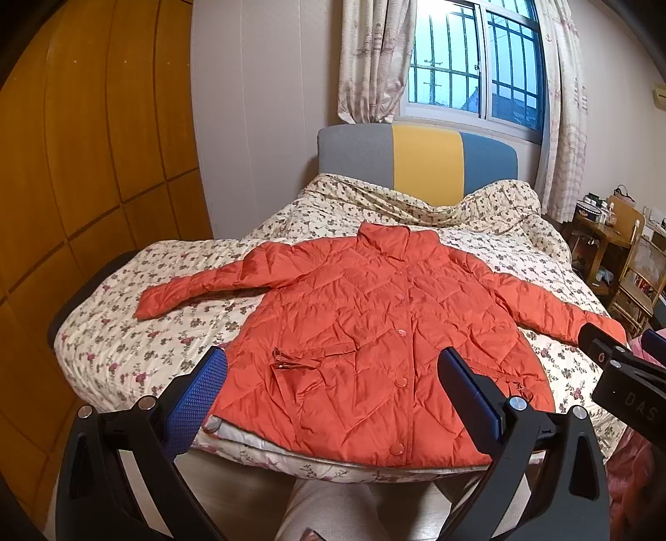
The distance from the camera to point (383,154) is 116 cm.
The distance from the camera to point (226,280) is 49 cm.
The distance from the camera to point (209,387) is 9 cm.
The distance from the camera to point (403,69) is 100 cm.
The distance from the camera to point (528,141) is 120 cm.
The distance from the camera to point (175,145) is 129 cm.
